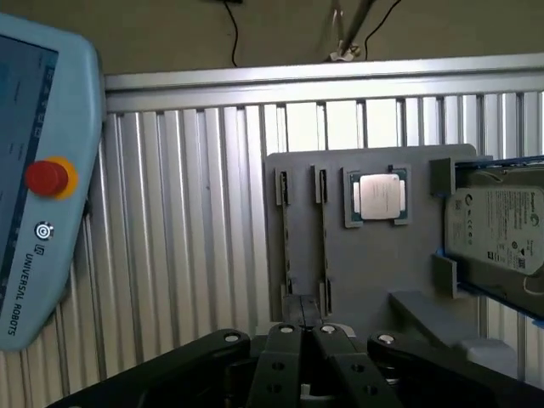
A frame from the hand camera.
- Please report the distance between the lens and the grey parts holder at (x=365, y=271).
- Its depth is about 33.1cm.
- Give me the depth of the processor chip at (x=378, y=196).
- Maybe 31.4cm.
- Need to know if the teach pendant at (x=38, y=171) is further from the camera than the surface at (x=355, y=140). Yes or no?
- no
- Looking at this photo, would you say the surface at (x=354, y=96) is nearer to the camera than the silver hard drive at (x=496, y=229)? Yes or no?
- no
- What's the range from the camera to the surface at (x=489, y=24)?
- That's 114.8cm.
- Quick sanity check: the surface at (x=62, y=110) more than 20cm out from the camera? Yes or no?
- yes
